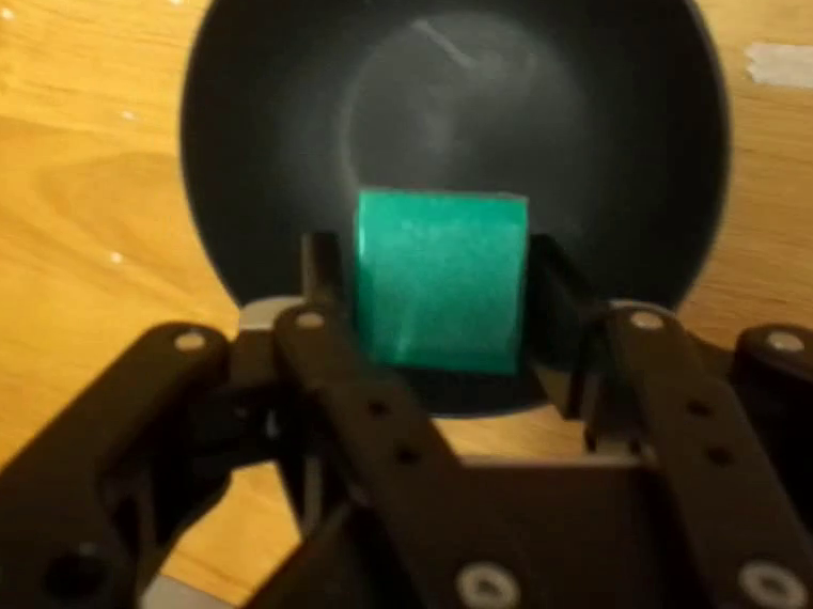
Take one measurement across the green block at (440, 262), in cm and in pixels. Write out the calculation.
Physical size ≈ 3.4 cm
Edges: (437, 370), (442, 193)
Apparent size = sqrt((442 - 437)^2 + (370 - 193)^2) = 177 px
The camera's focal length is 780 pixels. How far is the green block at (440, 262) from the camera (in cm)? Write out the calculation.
Distance = focal length * physical size / apparent size = 780 * 3.4 / 177 = 15.0 cm
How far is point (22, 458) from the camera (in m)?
0.093
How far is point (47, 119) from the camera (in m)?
0.375
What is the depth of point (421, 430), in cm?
9.2
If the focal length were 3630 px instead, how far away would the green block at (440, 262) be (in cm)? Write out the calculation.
Distance = focal length * physical size / apparent size = 3630 * 3.4 / 177 = 69.7 cm
